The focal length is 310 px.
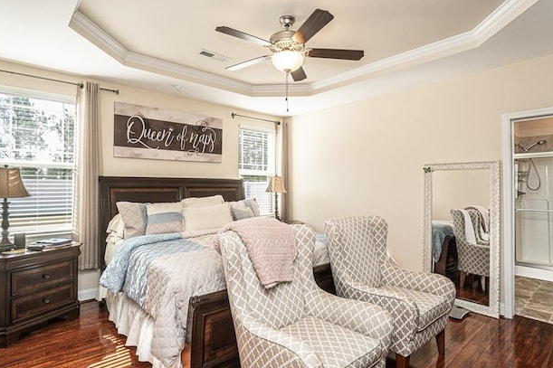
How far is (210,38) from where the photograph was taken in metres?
3.12

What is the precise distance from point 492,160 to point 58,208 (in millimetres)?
4993

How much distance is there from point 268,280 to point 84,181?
2.84 m

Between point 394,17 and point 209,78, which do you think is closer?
point 394,17

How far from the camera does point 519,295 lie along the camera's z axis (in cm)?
373

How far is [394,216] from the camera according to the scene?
4.26 meters

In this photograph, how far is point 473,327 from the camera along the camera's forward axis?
305 cm

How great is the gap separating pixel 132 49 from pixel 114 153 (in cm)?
135

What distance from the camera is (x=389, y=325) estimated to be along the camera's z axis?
193cm

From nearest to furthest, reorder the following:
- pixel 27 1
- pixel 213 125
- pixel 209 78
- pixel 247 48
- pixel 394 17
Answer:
1. pixel 27 1
2. pixel 394 17
3. pixel 247 48
4. pixel 209 78
5. pixel 213 125

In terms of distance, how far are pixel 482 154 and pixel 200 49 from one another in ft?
11.1

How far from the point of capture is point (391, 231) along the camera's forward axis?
14.1 ft

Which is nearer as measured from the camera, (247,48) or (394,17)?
(394,17)

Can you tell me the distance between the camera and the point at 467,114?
11.8 ft

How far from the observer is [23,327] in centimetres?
277

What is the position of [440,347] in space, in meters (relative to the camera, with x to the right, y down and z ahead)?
(1.36, 1.36, 2.53)

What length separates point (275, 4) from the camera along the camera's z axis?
253cm

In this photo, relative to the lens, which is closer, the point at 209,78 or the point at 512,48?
the point at 512,48

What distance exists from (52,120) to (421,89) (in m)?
4.53

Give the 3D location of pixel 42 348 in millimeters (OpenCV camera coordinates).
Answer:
(-1993, 1401, 2626)

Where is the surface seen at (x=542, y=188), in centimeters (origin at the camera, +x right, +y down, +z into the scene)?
(351, 6, 401)

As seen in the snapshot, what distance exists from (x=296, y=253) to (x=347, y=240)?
0.56 metres

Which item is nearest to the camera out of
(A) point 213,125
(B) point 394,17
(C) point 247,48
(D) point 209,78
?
(B) point 394,17
